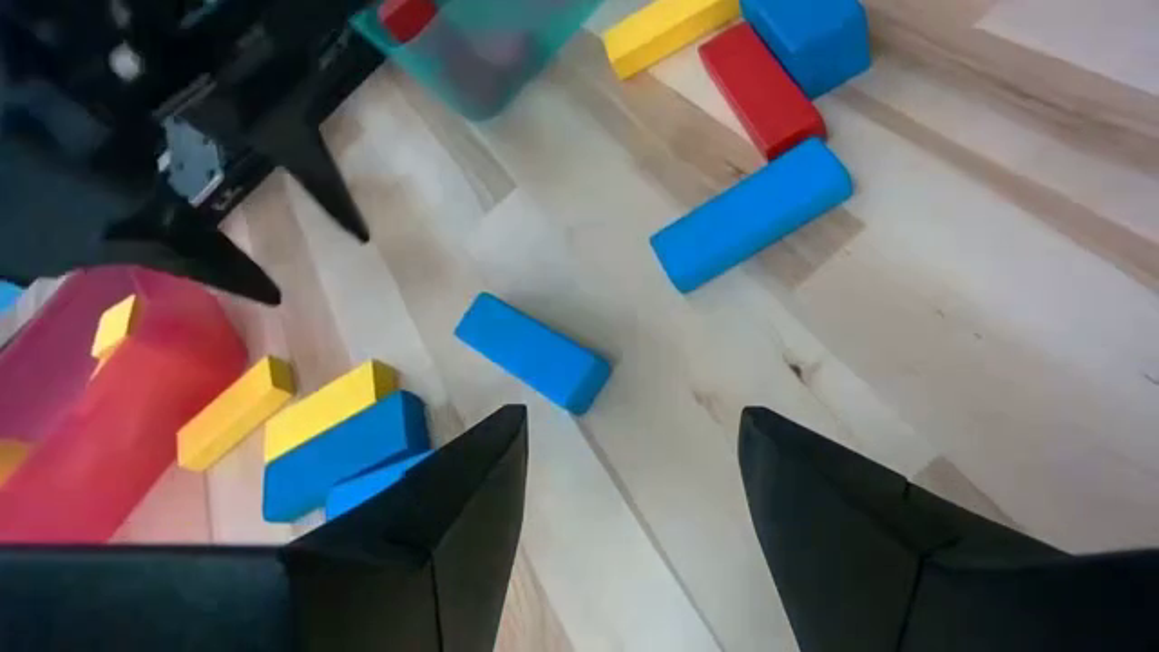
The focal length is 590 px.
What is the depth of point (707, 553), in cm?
19.3
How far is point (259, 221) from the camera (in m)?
0.429
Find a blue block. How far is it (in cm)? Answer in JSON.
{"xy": [803, 183], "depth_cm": 21.6}
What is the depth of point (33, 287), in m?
0.586
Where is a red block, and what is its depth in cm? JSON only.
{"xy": [774, 109], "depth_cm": 23.5}
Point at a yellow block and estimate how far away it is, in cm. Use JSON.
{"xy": [259, 392], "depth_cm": 31.9}
